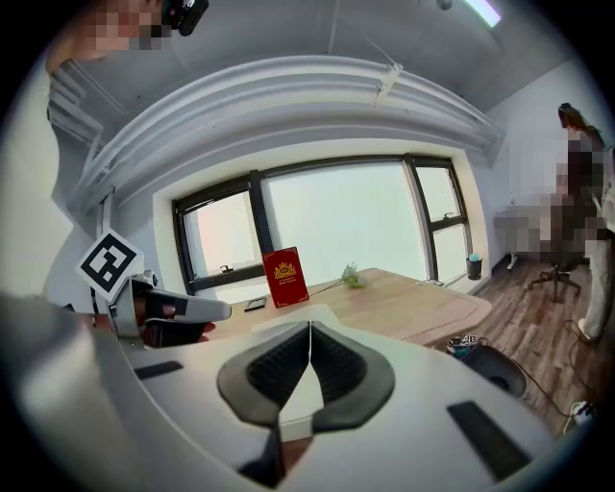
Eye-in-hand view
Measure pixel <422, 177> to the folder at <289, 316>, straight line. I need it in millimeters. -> 2017 mm
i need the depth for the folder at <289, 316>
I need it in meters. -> 0.416 m
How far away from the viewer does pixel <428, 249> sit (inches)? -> 53.8 in
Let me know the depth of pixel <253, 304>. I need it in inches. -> 30.8 in
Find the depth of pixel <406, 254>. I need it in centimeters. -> 140.3 cm
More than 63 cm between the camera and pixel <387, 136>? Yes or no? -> yes
